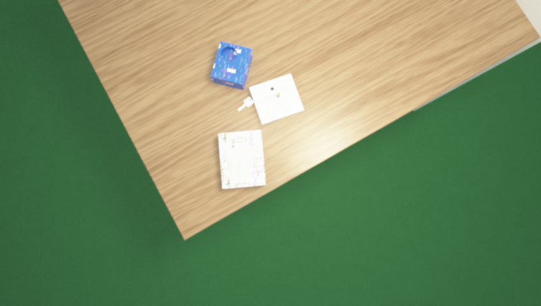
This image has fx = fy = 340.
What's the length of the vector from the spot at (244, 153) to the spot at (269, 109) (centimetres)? 13.2 centimeters
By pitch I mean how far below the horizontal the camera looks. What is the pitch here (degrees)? 84°
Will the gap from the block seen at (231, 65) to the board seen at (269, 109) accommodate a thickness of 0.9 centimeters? Yes
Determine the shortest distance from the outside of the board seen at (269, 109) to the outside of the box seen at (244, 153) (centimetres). 1.8 centimeters
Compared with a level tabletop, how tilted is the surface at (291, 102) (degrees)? 0°
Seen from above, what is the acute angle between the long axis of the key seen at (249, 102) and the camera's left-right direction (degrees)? 40°
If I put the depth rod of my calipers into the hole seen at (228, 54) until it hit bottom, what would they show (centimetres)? 1.9 centimeters
